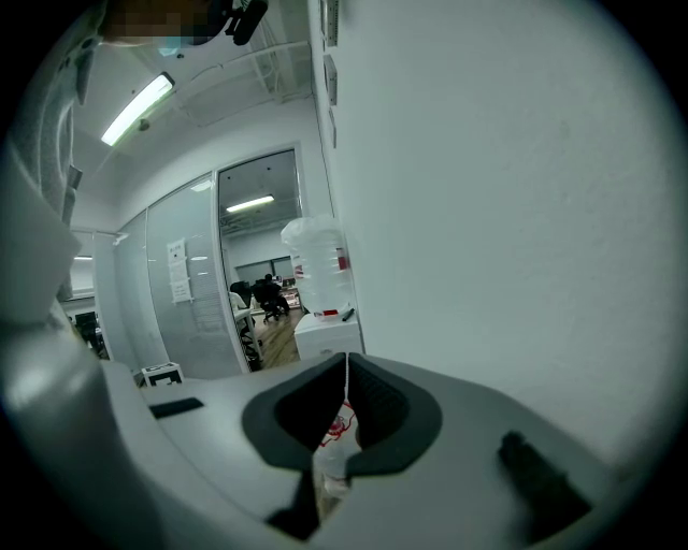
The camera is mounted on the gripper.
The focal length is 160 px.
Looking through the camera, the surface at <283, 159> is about 158.0 centimetres away.
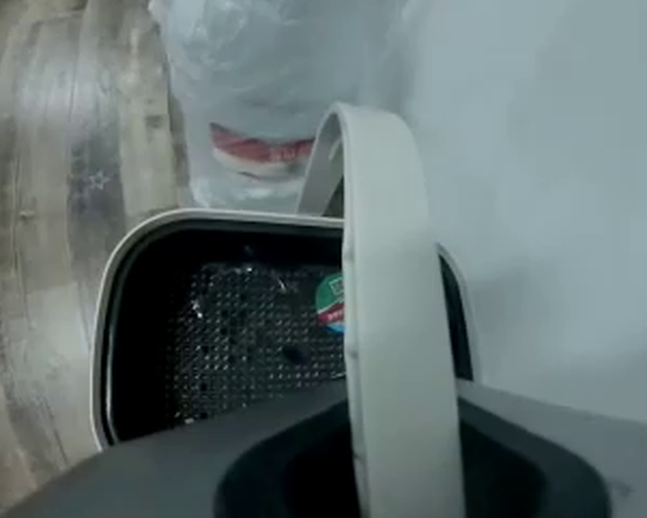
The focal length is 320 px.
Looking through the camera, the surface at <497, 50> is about 26.1 centimetres away.
